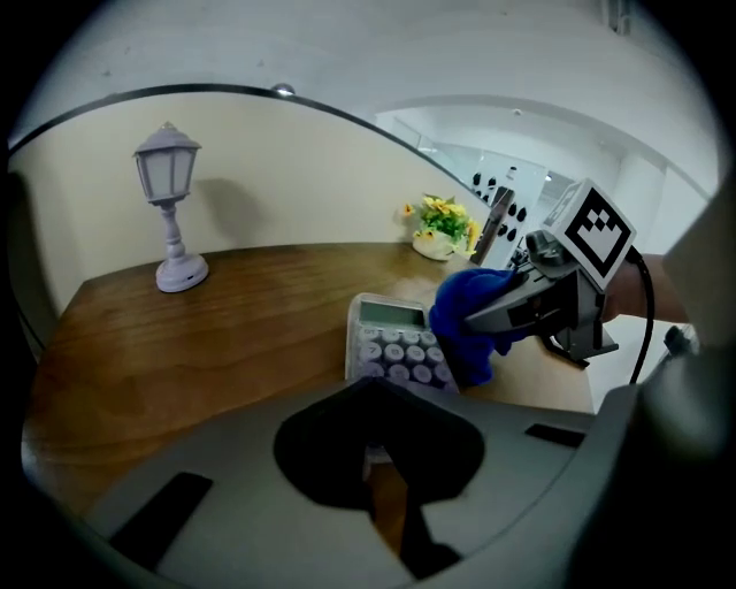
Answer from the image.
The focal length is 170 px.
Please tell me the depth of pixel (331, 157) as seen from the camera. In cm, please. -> 27.7 centimeters.
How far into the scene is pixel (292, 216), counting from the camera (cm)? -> 29.9 centimeters.
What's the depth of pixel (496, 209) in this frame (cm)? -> 122.9 centimeters.
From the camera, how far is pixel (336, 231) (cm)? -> 37.9 centimeters.
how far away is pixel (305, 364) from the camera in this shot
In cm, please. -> 13.9 centimeters.
